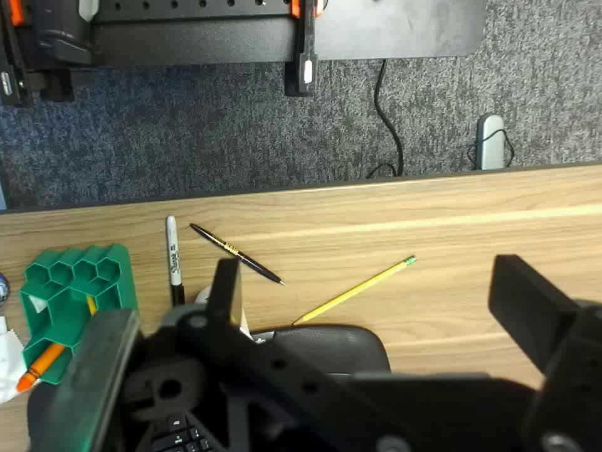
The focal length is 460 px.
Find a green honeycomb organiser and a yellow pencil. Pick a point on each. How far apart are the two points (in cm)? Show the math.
Green honeycomb organiser: pixel (72, 274), depth ≈ 52.7 cm
Yellow pencil: pixel (409, 261), depth ≈ 57.2 cm
Offset in the image plane ≈ 39.8 cm
Depth offset = 57.2 - 52.7 = 4.5 cm
Distance = sqrt(offset in the image plane^2 + depth offset^2) = sqrt(39.8^2 + 4.5^2) = 40.1 cm
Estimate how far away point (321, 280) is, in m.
0.574
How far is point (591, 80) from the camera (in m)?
1.211
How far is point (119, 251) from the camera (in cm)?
52.2
